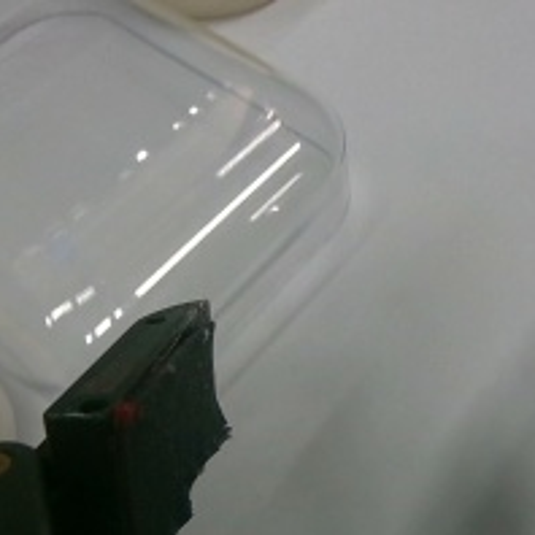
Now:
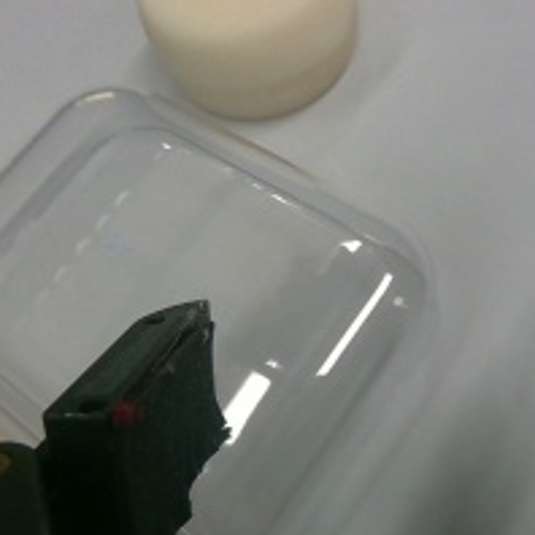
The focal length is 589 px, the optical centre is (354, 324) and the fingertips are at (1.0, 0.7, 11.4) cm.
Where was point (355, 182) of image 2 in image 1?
[297, 69]
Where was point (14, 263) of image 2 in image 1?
out of view
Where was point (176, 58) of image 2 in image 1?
out of view
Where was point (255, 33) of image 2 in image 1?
out of view
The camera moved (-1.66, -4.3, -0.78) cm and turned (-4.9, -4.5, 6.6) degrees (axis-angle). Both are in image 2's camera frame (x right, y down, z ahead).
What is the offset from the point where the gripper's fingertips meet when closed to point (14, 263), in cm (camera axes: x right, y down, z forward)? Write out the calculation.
Match in image 1: out of view, so can't triangulate
Estimated depth ≈ 18.9 cm
Right of the camera = (x - centre x) · depth / focal length = (14 - 354) · 18.9 / 589 = -10.9 cm
Down from the camera = (y - centre y) · depth / focal length = (263 - 324) · 18.9 / 589 = -2.0 cm
Offset = (right, down, depth) - fingertips = (-10.9, -2.0, 18.9) - (1.0, 0.7, 11.4) = (-11.9, -2.7, 7.5) cm
If I closed now, would that point be between the fingertips? no
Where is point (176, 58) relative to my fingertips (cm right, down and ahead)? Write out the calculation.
Match in image 1: out of view, so can't triangulate
Estimated depth ≈ 16.8 cm
Right of the camera = (x - centre x) · depth / focal length = (176 - 354) · 16.8 / 589 = -5.1 cm
Down from the camera = (y - centre y) · depth / focal length = (58 - 324) · 16.8 / 589 = -7.6 cm
Offset = (right, down, depth) - fingertips = (-5.1, -7.6, 16.8) - (1.0, 0.7, 11.4) = (-6.1, -8.3, 5.4) cm
If I closed now, would that point be between the fingertips? no
